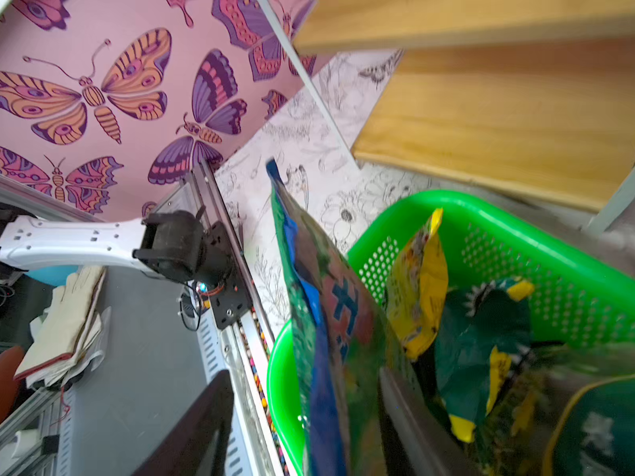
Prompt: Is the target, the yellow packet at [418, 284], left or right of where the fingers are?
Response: right

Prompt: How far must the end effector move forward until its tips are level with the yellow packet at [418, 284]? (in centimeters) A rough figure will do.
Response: 11 cm

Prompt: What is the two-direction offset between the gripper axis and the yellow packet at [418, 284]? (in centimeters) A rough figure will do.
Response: 8 cm to the right / 4 cm down

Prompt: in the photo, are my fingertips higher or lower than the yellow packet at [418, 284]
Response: lower

